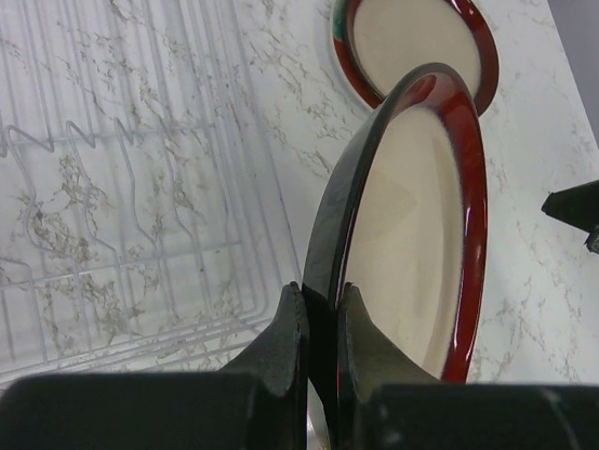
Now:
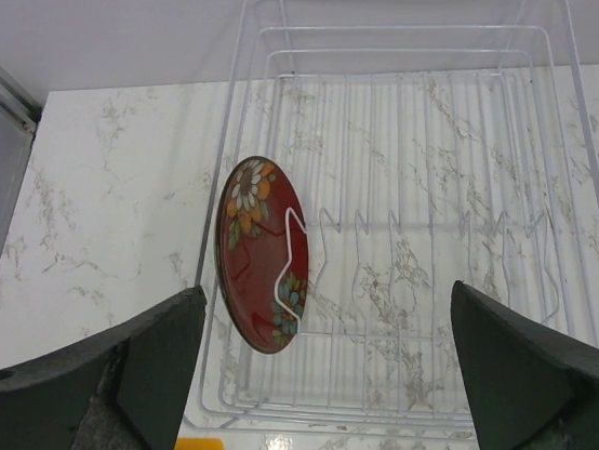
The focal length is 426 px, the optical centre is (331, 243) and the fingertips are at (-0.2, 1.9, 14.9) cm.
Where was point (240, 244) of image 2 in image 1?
out of view
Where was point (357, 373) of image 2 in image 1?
[35, 324]
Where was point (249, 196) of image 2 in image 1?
out of view
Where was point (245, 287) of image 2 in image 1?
out of view
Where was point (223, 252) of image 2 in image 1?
out of view
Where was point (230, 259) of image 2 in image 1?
out of view
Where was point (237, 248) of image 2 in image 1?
out of view
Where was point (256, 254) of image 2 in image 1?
out of view
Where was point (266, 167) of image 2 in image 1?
out of view
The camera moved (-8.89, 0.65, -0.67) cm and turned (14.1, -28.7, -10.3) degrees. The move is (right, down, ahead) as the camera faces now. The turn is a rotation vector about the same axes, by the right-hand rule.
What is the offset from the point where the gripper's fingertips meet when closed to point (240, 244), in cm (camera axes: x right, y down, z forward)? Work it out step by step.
In image 1: out of view, so can't triangulate
Estimated depth ≈ 32.4 cm
Right of the camera = (x - centre x) × depth / focal length = (240 - 331) × 32.4 / 426 = -6.9 cm
Down from the camera = (y - centre y) × depth / focal length = (244 - 243) × 32.4 / 426 = 0.1 cm
Offset = (right, down, depth) - fingertips = (-6.9, 0.1, 32.4) - (-0.2, 1.9, 14.9) = (-6.7, -1.8, 17.5) cm
Between the fingers? no
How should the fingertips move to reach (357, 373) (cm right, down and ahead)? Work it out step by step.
In image 1: (35, 324)
Lens distortion: small
With the camera's turn undone = (35, 324) rotated by (-14.1, 28.7, 10.3) degrees = (260, 383)
Parallax in x = 260 - 357 = -97 px
Pixels from centre = 260 - 331 = -71 px
Depth = (focal length × move right - pixels from centre × move ahead) / parallax = (426 × (-8.89) - (-71) × (-0.67)) / (-97) = (-3787.14 - 47.57) / (-97) = -3834.71 / (-97) = 39.5 cm
Right of the camera = (x - centre x) × depth / focal length = (357 - 331) × 39.5 / 426 = 2.4 cm
Down from the camera = (y - centre y) × depth / focal length = (373 - 243) × 39.5 / 426 = 12.1 cm
Offset = (right, down, depth) - fingertips = (2.4, 12.1, 39.5) - (-0.2, 1.9, 14.9) = (2.6, 10.2, 24.6) cm
Between the fingers? no
